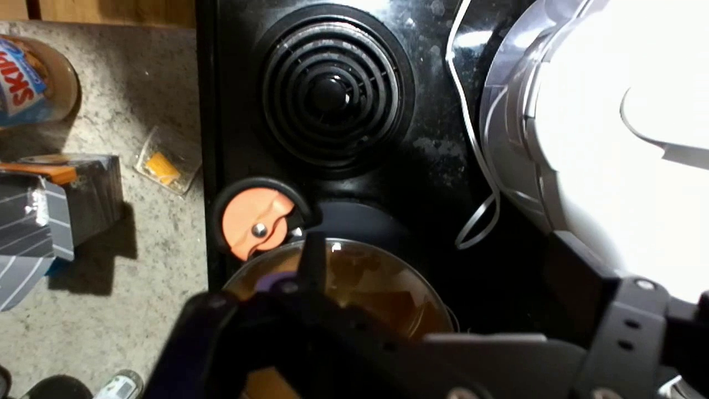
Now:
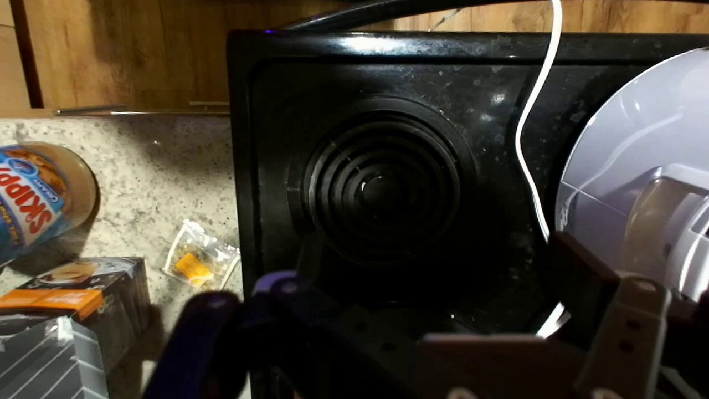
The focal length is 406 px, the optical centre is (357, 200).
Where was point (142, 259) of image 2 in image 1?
[117, 157]
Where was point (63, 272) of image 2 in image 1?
[44, 157]
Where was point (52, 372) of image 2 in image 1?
[29, 239]
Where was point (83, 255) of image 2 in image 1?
[64, 150]
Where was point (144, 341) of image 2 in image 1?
[116, 236]
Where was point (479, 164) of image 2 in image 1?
[417, 72]
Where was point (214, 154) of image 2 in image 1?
[184, 60]
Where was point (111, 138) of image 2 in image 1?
[93, 40]
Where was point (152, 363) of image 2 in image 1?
[123, 257]
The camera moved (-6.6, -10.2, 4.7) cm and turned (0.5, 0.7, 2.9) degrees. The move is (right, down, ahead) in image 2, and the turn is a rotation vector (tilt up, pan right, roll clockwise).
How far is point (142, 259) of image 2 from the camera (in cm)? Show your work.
Same point in image 1: (117, 157)
Lens distortion: small
Corrected for the turn = (117, 157) rotated by (-0.5, -0.7, -2.9) degrees = (109, 173)
Parallax in y = 173 − 259 = -86 px
Pixels from centre = 173 − 200 = -27 px
Depth = (focal length × move down − pixels from centre × move ahead) / parallax = (406 × (-10.2) − (-27) × 4.7) / (-86) = (-4141.2 − (-126.9)) / (-86) = -4014.3 / (-86) = 46.7 cm
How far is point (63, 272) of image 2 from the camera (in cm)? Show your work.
Same point in image 1: (44, 157)
Lens distortion: small
Corrected for the turn = (44, 157) rotated by (-0.5, -0.7, -2.9) degrees = (35, 176)
Parallax in y = 176 − 272 = -96 px
Pixels from centre = 176 − 200 = -24 px
Depth = (focal length × move down − pixels from centre × move ahead) / parallax = (406 × (-10.2) − (-24) × 4.7) / (-96) = (-4141.2 − (-112.8)) / (-96) = -4028.4 / (-96) = 42.0 cm
